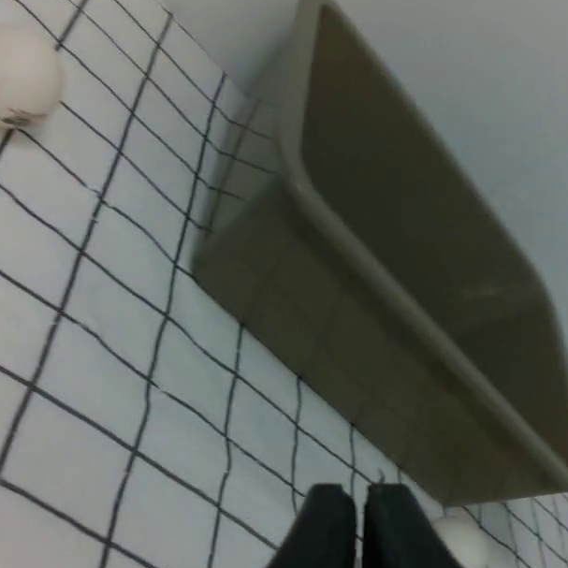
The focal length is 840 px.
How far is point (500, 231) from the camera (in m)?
0.61
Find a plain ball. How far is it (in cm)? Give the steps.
Position in the image: (10, 70)
Edge pixels: (9, 24), (9, 127)
Apparent span = 127 - 24 = 103 px
True span ≈ 3.9 cm
Distance = focal length · true span / apparent span = 840 · 3.9 / 103 = 31.8 cm
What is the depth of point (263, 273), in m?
0.41
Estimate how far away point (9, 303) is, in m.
0.31
